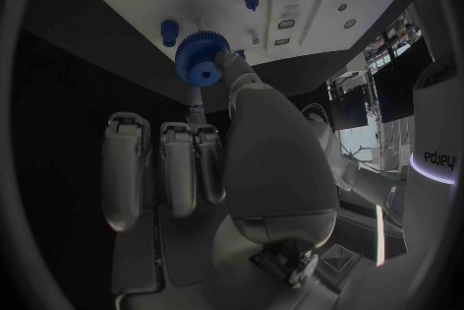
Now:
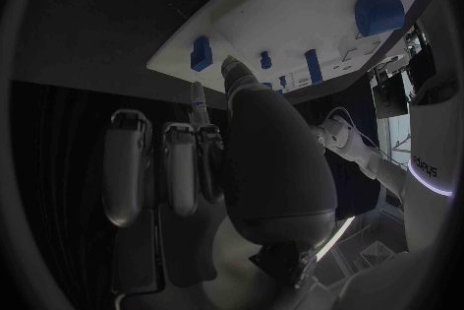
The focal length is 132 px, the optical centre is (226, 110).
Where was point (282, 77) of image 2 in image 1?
out of view
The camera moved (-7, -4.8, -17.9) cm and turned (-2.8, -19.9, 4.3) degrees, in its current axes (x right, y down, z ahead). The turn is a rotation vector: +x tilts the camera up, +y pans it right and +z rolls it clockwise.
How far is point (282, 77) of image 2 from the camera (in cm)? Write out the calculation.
Match in image 1: out of view, so can't triangulate
Depth by eye: about 27.1 cm
